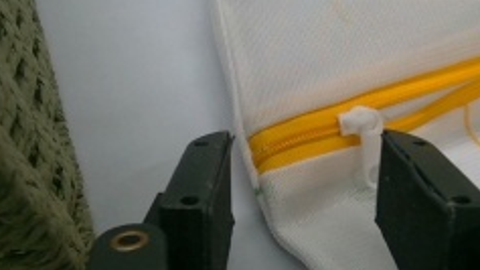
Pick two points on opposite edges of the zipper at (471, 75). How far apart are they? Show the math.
Physical size ≈ 1.3 cm
Edges: (466, 59), (478, 96)
Size in the image = √((478 - 466)² + (96 - 59)²) = 39 px
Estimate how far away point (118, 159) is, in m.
0.133
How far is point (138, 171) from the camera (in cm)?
13.1
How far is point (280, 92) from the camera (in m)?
0.115
